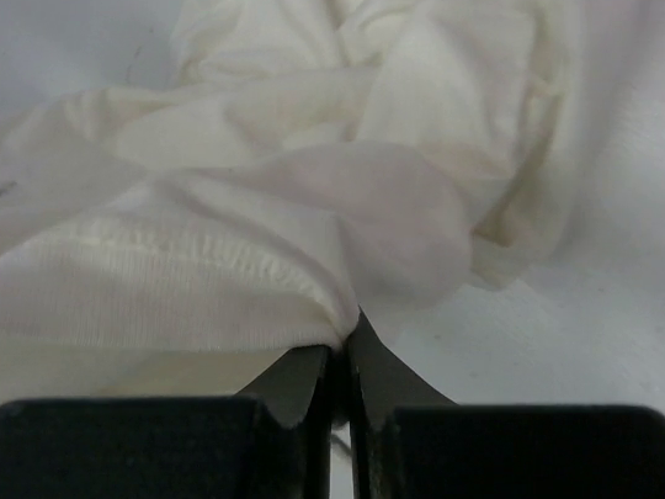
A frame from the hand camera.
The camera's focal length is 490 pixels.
Operator: 10 cm — is the point at x=517, y=52 closer than that to the camera?
A) No
B) Yes
Robot: A
Operator: 10 cm — is the point at x=644, y=267 closer than that to the camera?
A) Yes
B) No
Robot: B
Operator: 80 cm — is the point at x=269, y=19 closer than that to the camera?
A) Yes
B) No
Robot: A
